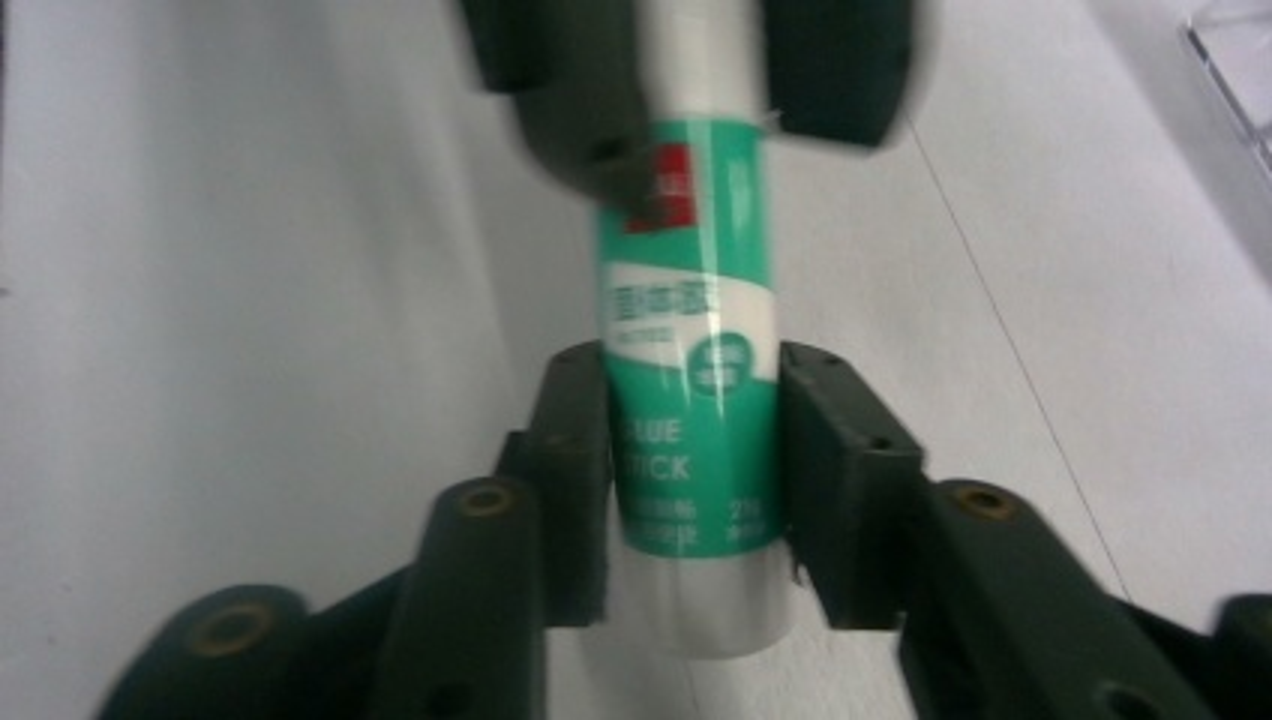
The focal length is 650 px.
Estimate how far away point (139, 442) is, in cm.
11.6
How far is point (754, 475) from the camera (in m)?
0.079
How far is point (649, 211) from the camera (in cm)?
7.2
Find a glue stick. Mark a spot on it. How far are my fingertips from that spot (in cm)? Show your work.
Where the fingertips would meet: at (686, 397), depth ≈ 11.2 cm
Glue stick: at (685, 277), depth ≈ 7.4 cm
Ahead = object depth − fingertip depth = 7.4 − 11.2 = -3.8 cm
Right of the fingertips ≈ -0.3 cm
Down from the fingertips ≈ -1.6 cm
Distance = √(ahead² + right² + down²) = √((-3.8)² + (-0.3)² + (-1.6)²) = 4.1 cm
